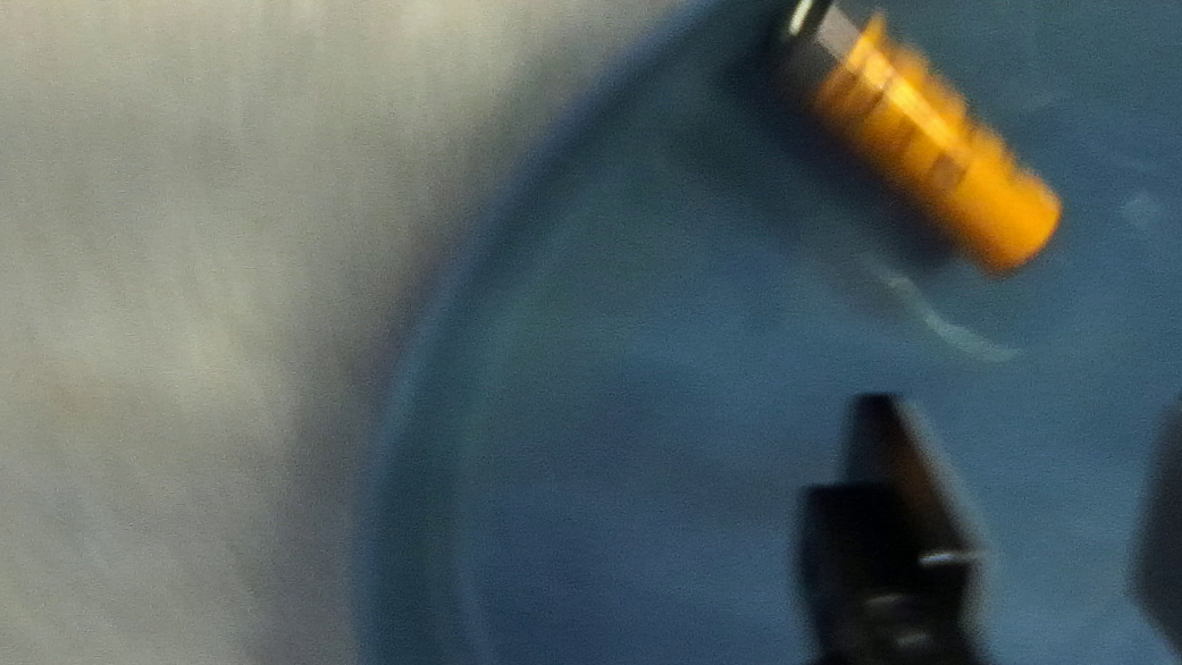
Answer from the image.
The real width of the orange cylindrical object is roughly 0.013 meters.
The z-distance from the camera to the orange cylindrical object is 0.157 meters.
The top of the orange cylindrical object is 0.018 meters above the table.
